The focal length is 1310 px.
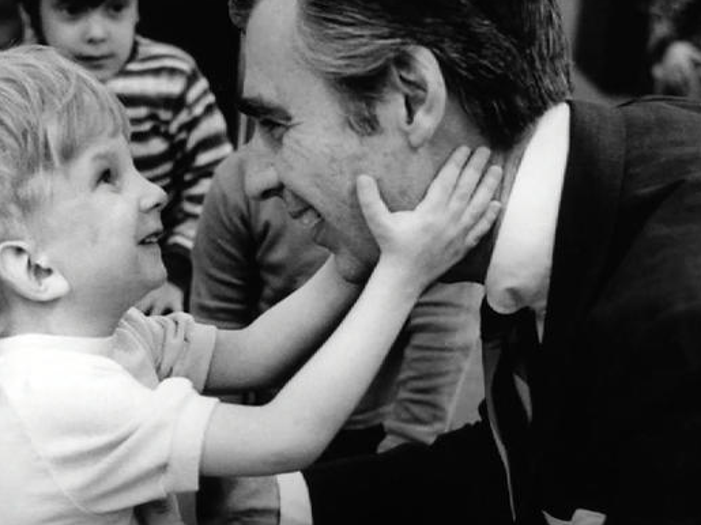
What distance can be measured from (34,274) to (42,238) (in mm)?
32

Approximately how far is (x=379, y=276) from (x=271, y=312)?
0.24m

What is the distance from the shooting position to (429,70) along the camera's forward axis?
1.15m

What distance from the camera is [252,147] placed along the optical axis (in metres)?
1.41

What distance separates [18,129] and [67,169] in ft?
0.18

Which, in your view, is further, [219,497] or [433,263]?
[219,497]

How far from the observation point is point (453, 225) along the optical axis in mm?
1125

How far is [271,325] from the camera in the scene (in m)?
1.28

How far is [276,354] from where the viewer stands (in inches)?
50.5

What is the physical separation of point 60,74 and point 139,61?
956mm

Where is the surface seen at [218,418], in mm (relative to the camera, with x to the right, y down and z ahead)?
(-107, 127, 1065)

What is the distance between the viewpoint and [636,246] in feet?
3.47

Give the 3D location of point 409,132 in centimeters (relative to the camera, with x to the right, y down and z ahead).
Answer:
(5, -12, 118)

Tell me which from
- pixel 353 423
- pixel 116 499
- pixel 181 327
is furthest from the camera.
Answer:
pixel 353 423

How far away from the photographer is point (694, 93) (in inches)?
151

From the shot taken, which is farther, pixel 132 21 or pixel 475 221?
pixel 132 21

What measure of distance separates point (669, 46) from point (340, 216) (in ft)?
9.61

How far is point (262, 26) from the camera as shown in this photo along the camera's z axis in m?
1.20

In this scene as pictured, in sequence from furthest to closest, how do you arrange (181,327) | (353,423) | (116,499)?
1. (353,423)
2. (181,327)
3. (116,499)

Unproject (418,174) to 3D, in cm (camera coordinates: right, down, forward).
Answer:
(6, -8, 120)

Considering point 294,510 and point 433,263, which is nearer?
point 433,263

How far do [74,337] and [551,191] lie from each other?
434mm

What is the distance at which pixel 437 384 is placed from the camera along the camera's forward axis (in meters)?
1.90
